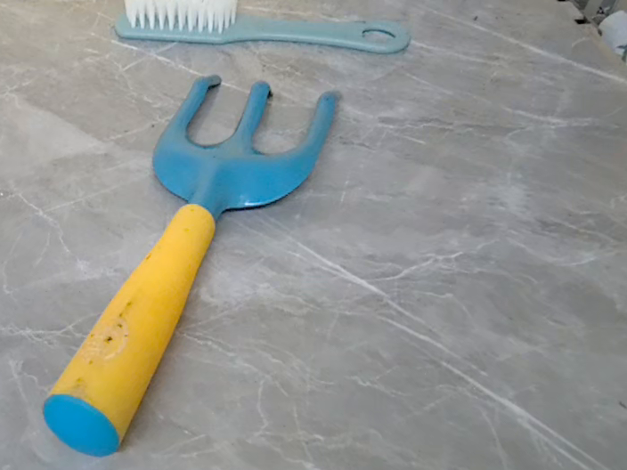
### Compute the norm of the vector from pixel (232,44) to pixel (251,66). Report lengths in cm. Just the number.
2.4

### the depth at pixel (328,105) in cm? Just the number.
33.0

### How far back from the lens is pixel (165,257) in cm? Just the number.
22.0

